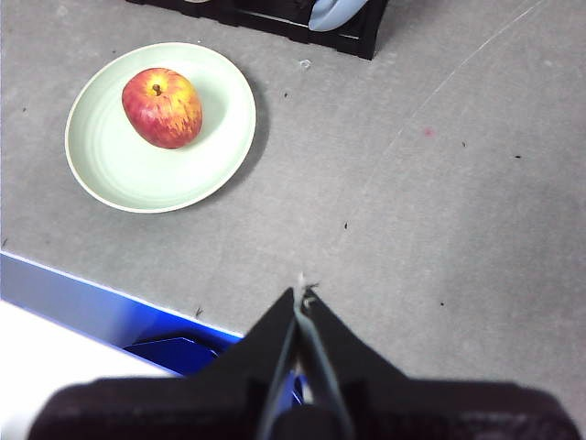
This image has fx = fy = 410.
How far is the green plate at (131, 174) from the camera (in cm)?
41.2
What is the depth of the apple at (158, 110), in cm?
38.7
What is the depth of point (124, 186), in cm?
42.1
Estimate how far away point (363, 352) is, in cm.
9.0
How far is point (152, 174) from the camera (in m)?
0.427
